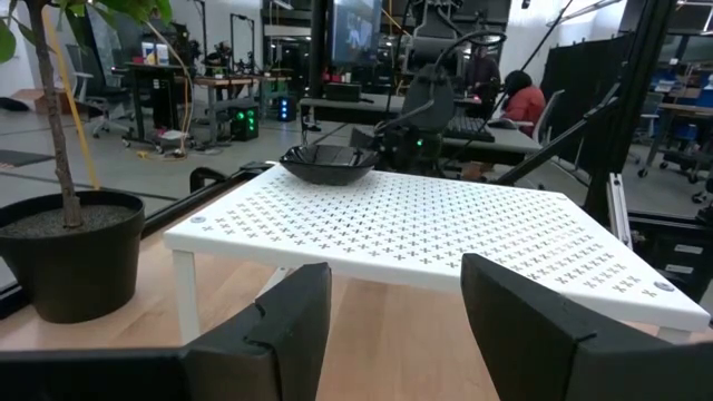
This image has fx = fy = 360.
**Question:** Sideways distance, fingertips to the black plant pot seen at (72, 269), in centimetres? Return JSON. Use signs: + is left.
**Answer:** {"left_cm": 26.3}

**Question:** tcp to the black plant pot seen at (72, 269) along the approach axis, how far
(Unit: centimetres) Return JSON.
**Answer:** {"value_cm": 17.8}

